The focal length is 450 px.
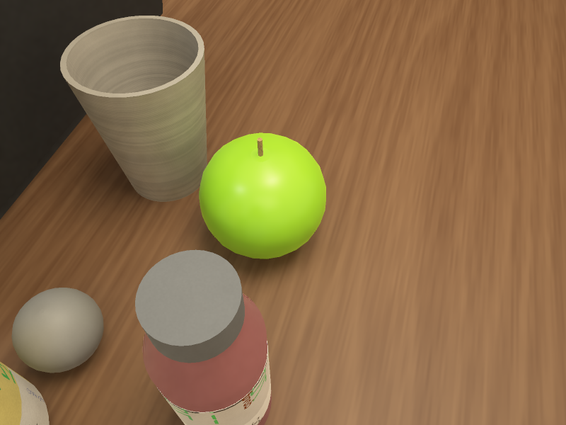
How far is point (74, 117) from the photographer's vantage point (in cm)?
31.9

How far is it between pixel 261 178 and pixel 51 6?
163 millimetres

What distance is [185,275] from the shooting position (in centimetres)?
13.1

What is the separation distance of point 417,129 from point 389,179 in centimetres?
5.5

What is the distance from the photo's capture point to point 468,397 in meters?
0.212

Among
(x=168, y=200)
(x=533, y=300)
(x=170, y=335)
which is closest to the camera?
(x=170, y=335)

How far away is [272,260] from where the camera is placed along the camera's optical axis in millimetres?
258

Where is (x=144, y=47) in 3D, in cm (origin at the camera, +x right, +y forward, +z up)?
(-8.0, 26.0, 9.5)

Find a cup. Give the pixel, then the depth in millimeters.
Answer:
(149, 119), 222 millimeters

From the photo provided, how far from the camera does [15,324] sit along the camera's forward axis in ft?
0.653

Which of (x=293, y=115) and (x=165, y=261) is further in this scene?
(x=293, y=115)

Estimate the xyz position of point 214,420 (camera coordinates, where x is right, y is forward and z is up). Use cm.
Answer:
(-2.4, 15.8, -7.3)

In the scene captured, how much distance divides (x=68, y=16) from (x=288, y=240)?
0.638ft

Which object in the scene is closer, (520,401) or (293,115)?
(520,401)

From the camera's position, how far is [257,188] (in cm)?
21.3

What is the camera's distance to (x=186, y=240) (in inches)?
10.50

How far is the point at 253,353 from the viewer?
0.144 metres

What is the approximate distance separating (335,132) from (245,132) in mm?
65
